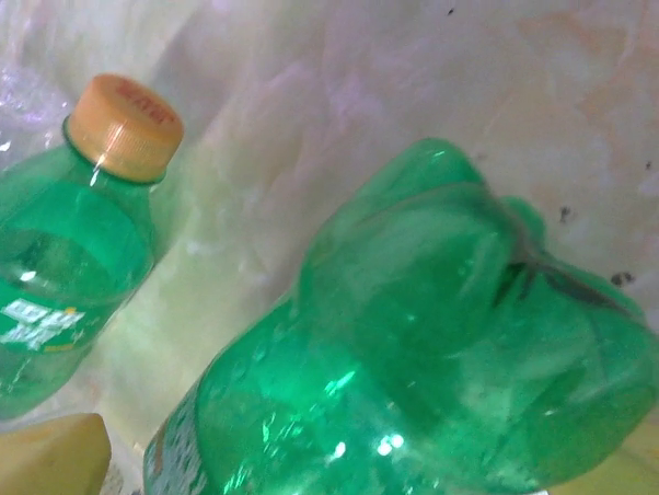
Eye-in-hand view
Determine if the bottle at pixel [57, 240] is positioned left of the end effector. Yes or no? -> Yes.
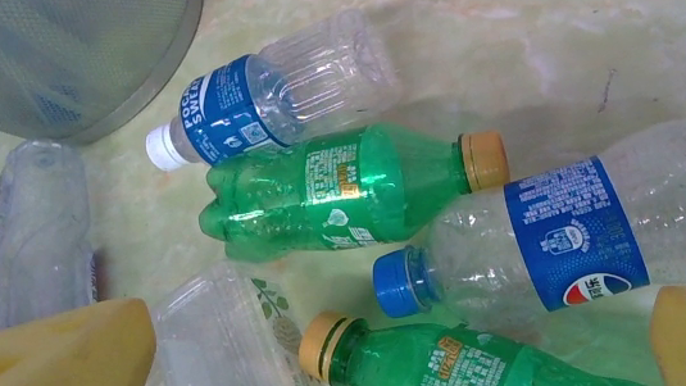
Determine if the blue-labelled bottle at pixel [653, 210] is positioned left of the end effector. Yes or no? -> No.
